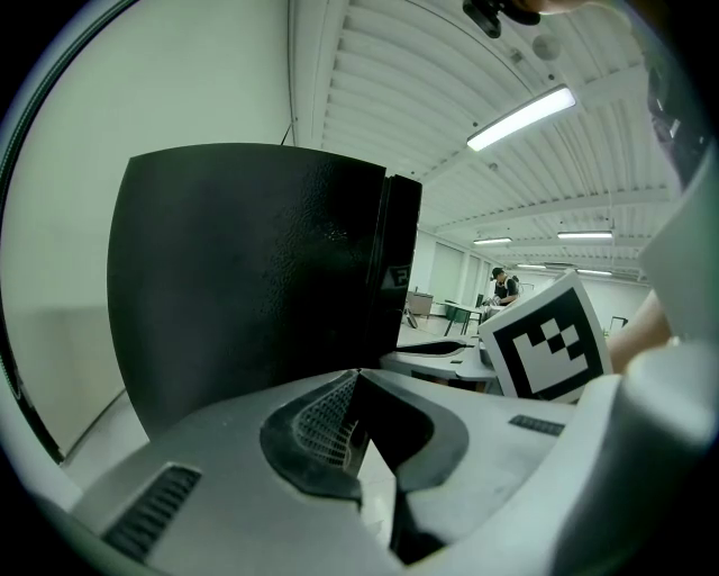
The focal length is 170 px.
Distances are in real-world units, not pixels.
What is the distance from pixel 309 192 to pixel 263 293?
10.5 cm

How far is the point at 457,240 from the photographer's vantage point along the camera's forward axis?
5072 mm

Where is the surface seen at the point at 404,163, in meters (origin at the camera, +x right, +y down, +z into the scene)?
(0.769, -2.069, 2.378)

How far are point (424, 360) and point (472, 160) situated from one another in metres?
2.73

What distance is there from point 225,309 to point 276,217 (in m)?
0.11

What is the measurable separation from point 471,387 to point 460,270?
20.369 feet

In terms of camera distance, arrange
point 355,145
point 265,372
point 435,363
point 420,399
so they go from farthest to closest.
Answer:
point 355,145
point 265,372
point 435,363
point 420,399

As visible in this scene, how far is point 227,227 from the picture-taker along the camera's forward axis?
134 mm

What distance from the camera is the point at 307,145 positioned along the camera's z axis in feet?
6.33

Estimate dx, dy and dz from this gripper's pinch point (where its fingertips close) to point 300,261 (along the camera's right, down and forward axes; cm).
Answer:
(-6.2, -7.9, 4.3)

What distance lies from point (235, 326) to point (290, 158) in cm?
17.9

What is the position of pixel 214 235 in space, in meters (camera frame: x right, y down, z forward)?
(-0.141, -0.052, 0.133)

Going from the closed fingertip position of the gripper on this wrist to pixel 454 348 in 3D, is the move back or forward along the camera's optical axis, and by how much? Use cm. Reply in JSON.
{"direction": "forward", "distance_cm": 4.7}

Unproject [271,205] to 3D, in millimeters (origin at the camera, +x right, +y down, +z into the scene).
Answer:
(-82, -79, 140)

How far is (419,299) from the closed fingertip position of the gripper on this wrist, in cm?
498.4

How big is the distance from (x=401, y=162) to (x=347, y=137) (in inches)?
37.38

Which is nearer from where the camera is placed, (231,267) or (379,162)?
(231,267)

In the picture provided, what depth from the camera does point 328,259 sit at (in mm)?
157

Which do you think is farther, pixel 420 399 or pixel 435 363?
pixel 435 363

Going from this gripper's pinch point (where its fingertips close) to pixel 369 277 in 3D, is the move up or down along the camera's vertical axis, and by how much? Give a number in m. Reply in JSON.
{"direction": "up", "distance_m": 0.065}

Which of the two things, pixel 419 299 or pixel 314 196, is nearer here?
pixel 314 196

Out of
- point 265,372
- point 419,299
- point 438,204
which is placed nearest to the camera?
point 265,372

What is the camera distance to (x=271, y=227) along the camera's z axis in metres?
0.14

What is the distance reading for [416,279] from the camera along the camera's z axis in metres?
5.04

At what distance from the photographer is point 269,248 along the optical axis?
0.476ft

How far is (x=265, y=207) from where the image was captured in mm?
140

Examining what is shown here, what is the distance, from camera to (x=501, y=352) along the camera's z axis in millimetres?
74
